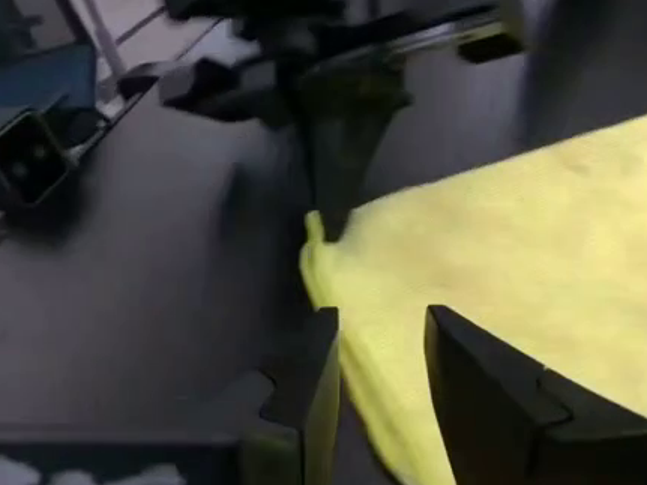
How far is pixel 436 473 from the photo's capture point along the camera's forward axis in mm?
163

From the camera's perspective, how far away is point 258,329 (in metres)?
0.21

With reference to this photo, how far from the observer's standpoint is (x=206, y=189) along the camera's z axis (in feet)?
0.94

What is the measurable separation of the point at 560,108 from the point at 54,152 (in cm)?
31.8

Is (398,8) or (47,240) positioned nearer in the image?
(398,8)

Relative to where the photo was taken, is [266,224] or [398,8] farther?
[266,224]

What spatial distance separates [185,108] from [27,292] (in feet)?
0.42

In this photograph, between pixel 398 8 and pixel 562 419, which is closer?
pixel 562 419

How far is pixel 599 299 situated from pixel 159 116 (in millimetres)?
301

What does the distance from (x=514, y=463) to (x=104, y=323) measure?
0.20 metres

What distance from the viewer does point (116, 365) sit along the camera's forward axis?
0.682 ft

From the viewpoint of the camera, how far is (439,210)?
0.829ft

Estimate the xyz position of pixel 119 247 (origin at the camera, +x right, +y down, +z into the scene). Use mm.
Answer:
(-108, 2, 261)

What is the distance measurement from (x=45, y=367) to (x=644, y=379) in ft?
0.79

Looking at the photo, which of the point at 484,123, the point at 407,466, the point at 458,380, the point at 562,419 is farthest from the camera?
the point at 484,123

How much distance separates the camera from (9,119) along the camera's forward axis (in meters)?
0.27

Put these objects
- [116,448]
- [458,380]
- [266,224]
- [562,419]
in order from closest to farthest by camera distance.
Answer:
[116,448] < [562,419] < [458,380] < [266,224]

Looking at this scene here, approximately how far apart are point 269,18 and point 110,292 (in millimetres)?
149

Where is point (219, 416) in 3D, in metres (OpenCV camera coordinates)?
(-0.013, 0.022, 0.061)

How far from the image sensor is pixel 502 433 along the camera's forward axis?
0.07 m

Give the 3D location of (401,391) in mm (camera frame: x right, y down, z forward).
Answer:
(30, 57, 186)

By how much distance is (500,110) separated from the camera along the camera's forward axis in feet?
1.05

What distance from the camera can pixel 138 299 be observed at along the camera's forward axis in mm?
233
